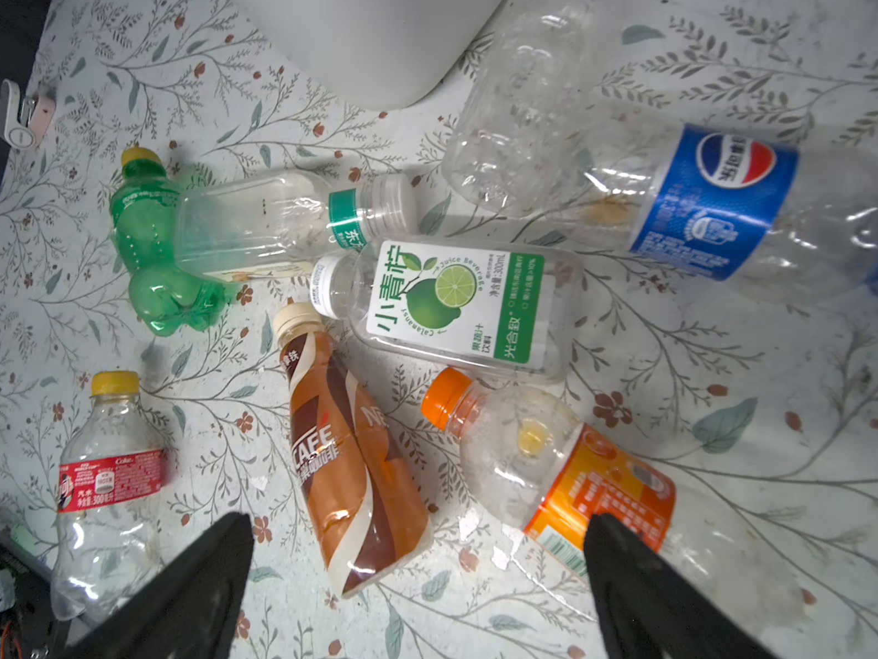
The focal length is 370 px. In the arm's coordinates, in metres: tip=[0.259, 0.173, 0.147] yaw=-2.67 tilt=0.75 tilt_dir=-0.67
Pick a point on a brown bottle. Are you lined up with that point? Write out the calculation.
Brown bottle: pixel (355, 477)
Spot straight below the gripper: (481, 474)
Offset right in the image ≈ -0.065 m
Offset up in the image ≈ -0.004 m
Image right, in the arm's axes = (cos(yaw), sin(yaw)) = (cos(-2.67), sin(-2.67)) = (-0.891, -0.454)
Image up, in the arm's axes = (-sin(yaw), cos(yaw)) = (0.454, -0.891)
Move = offset right × image right + offset up × image up = -0.065 × (-0.891, -0.454) + (-0.004) × (0.454, -0.891) = (0.056, 0.033) m
Target = tip + move = (0.259, 0.173) + (0.056, 0.033) = (0.315, 0.206) m
Length of the move = √(0.056² + 0.033²) = 0.065 m
Lined up (within 0.02 m)? 0.065 ≥ 0.02, so no
